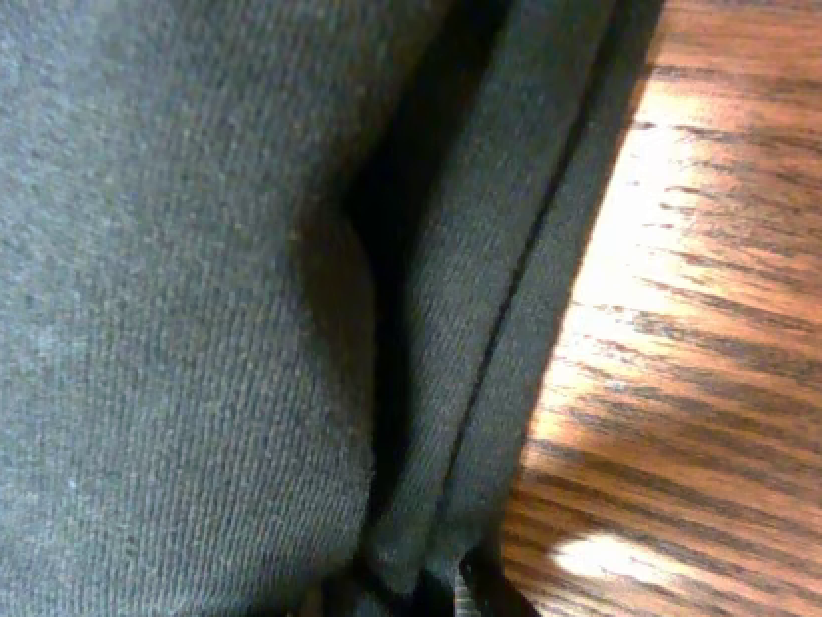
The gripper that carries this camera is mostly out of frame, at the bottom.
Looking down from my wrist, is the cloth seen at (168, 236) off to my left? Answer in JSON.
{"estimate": true}
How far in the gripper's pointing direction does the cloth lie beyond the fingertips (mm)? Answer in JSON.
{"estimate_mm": 7}
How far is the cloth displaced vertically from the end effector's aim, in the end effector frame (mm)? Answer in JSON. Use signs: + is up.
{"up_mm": 51}
